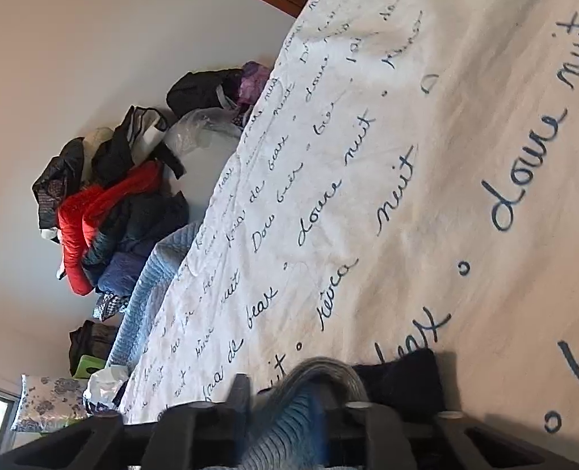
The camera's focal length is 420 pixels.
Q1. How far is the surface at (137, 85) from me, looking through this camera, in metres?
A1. 2.078 m.

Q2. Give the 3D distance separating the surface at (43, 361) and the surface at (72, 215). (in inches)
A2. 60.3 in.

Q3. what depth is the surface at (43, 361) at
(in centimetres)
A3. 251.2 cm.

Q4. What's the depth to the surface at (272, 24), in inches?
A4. 82.6 in.

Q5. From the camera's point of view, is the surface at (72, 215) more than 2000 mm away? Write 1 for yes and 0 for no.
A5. 0

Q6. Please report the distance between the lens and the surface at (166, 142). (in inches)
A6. 73.9 in.

